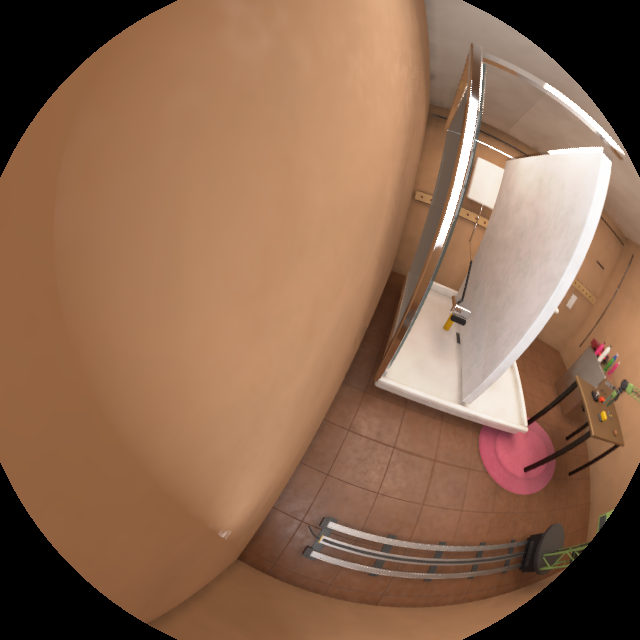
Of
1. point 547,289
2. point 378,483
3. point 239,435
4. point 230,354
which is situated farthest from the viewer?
point 378,483

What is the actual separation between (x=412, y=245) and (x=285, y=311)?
316.2 centimetres

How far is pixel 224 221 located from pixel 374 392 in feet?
5.572

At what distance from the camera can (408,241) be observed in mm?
2808

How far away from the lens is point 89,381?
47 millimetres

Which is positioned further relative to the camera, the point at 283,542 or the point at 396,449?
the point at 396,449

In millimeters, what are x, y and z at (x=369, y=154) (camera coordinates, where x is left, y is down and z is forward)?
(-79, -264, 258)

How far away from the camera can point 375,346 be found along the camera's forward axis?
1969mm

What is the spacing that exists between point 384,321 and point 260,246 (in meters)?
2.251

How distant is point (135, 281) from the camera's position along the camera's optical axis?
6.3cm

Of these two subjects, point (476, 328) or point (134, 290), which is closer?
point (134, 290)

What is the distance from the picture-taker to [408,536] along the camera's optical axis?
2.432ft

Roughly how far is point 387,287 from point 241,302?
9.424 feet

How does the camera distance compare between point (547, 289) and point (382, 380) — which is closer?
point (547, 289)

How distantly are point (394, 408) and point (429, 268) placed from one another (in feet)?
3.726

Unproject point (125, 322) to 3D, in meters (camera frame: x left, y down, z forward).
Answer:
(0.083, 0.001, 0.063)

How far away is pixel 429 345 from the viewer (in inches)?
70.41

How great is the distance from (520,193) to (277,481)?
8.212 feet

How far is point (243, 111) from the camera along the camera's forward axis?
0.065m

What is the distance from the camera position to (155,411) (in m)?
0.089

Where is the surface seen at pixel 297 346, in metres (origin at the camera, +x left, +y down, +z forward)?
(0.031, 0.037, 0.289)

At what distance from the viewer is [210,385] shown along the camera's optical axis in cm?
13.5

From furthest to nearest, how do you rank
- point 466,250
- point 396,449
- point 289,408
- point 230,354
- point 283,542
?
point 466,250 → point 396,449 → point 283,542 → point 289,408 → point 230,354
